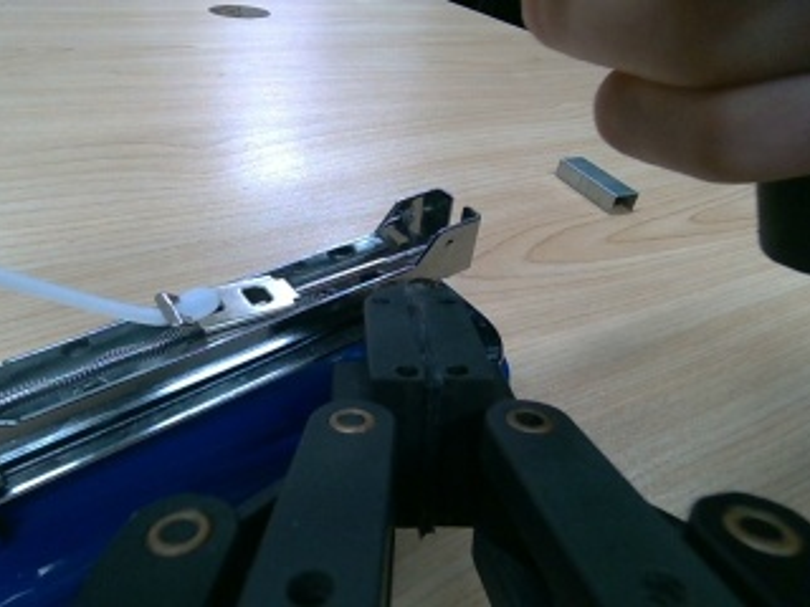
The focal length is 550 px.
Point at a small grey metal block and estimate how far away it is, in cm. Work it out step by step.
Pixel: (591, 183)
Edges: (561, 162), (631, 207)
Size in the image = sqrt((631 - 561)^2 + (207 - 162)^2) = 83 px
Physical size: about 3.6 cm
Distance from the camera = focal length * physical size / size in the image = 550 * 3.6 / 83 = 23.9 cm
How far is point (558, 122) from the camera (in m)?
0.300
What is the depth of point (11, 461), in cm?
7.1
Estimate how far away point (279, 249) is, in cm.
17.7
